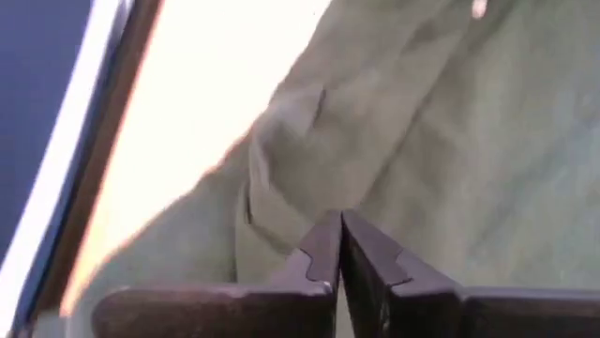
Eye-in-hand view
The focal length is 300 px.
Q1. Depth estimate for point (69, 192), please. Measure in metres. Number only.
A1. 0.253

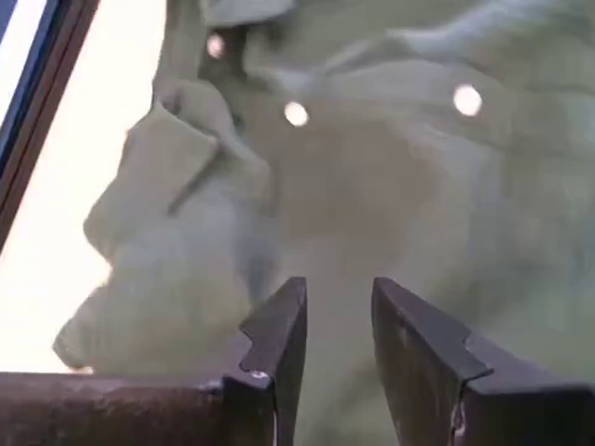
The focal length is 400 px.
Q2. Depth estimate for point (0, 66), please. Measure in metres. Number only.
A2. 0.272

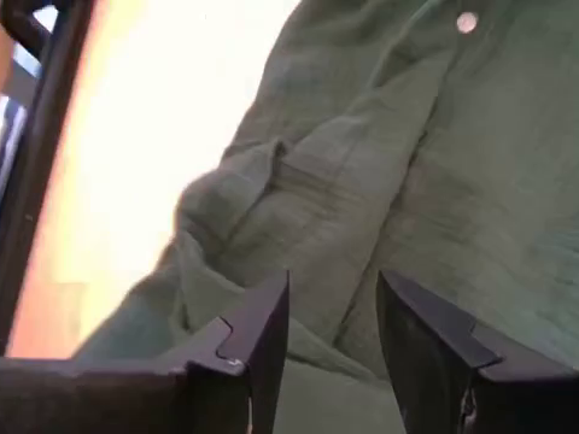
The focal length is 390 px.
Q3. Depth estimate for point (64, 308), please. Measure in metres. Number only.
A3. 0.236

